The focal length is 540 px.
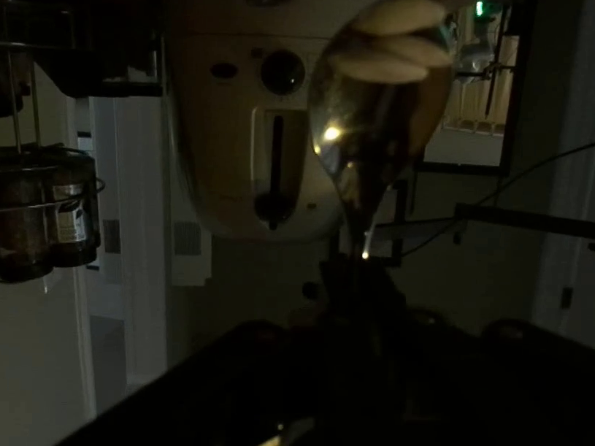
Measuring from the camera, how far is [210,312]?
2.330 metres

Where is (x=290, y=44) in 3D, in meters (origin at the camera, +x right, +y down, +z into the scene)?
(-0.004, -0.102, 0.307)

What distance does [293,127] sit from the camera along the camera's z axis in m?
0.335

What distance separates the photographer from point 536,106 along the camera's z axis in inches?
96.51

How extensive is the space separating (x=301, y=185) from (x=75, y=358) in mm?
739

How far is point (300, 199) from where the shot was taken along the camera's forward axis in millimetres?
354

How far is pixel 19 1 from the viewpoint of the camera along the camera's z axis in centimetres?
39.6

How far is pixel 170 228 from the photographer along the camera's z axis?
1.838m

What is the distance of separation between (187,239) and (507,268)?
1629 mm

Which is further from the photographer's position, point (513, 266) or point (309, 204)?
point (513, 266)

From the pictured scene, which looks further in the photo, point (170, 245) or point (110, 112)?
point (170, 245)

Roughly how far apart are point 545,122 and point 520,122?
0.111m

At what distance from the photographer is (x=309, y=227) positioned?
36.9 centimetres

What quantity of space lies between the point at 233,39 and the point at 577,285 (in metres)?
2.572

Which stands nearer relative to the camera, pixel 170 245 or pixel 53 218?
pixel 53 218

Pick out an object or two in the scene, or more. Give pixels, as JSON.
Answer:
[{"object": "shiny spoon", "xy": [371, 122]}]

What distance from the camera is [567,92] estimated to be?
234.5 cm

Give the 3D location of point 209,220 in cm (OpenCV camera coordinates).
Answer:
(-6.2, -0.2, 37.2)
